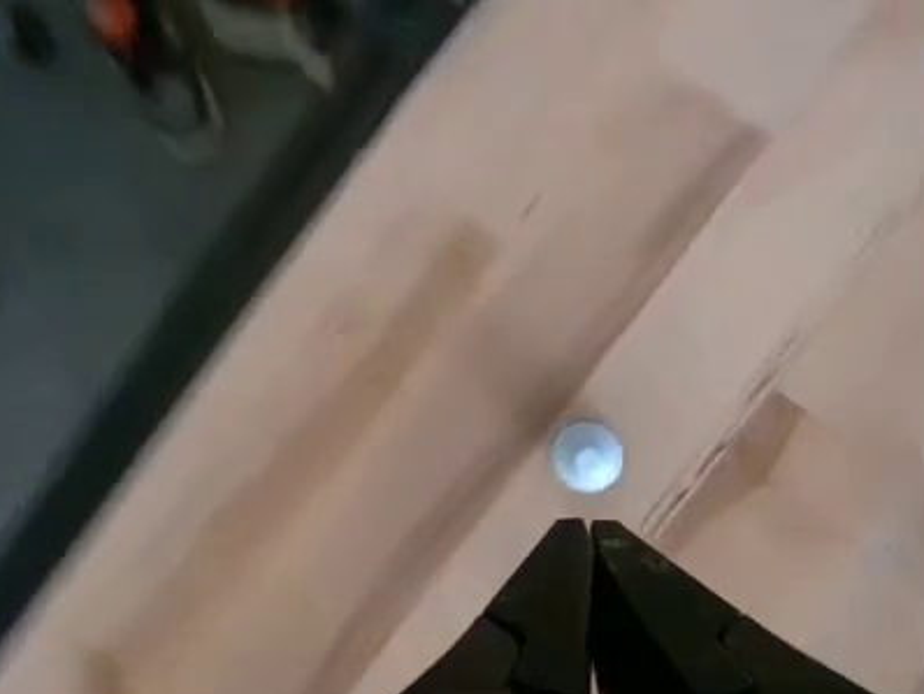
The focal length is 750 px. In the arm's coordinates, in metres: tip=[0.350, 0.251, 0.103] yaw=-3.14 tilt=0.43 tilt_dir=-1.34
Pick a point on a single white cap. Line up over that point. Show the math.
Single white cap: at (586, 456)
Spot straight below the gripper: (592, 505)
Error right in the image ≈ -0.001 m
Error up in the image ≈ 0.014 m
Image right, in the arm's axes = (cos(yaw), sin(yaw)) = (cos(-3.14), sin(-3.14)) = (-1.000, -0.002)
Image up, in the arm's axes = (-sin(yaw), cos(yaw)) = (0.002, -1.000)
Move = error right · image right + error up · image up = -0.001 · (-1.000, -0.002) + 0.014 · (0.002, -1.000) = (0.001, -0.014) m
New position = tip + move = (0.350, 0.251) + (0.001, -0.014) = (0.351, 0.237) m
Length of the move = √(0.001² + (-0.014)²) = 0.014 m
Lined up before moving (within 0.02 m)? 0.014 < 0.02, so yes
